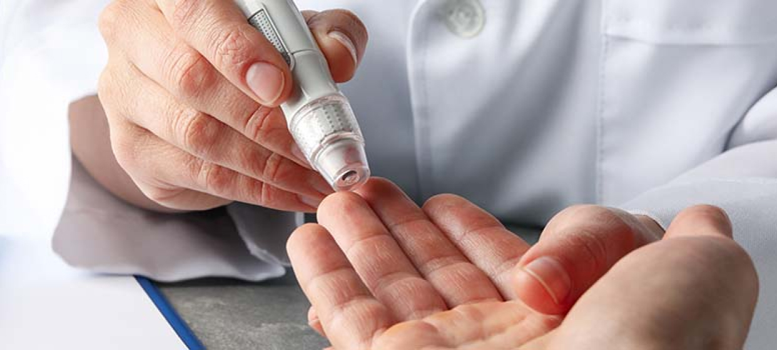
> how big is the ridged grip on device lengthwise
Roughly 0.018 m
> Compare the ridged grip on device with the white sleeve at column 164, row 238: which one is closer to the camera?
The ridged grip on device
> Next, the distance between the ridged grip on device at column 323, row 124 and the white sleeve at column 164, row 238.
Roughly 0.159 m
